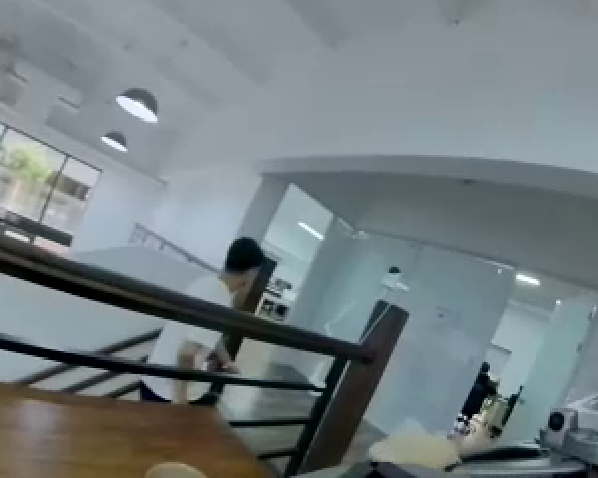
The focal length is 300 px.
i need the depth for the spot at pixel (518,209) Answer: approx. 9.3 ft
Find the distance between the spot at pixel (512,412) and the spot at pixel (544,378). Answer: approx. 2.2 ft
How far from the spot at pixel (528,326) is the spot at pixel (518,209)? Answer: approx. 4.8 ft
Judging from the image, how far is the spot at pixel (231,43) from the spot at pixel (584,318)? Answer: approx. 17.2 ft
